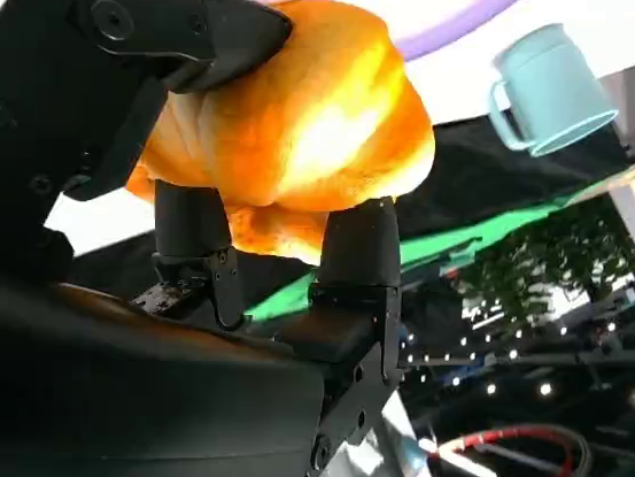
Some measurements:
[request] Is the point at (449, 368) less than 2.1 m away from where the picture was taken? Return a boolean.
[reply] False
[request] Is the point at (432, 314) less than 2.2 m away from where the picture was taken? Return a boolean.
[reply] False
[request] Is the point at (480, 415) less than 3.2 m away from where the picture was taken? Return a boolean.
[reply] False
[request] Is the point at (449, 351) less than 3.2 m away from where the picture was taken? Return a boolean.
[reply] False
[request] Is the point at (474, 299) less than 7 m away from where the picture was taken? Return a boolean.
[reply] True
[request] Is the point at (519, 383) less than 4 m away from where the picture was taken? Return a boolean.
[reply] False
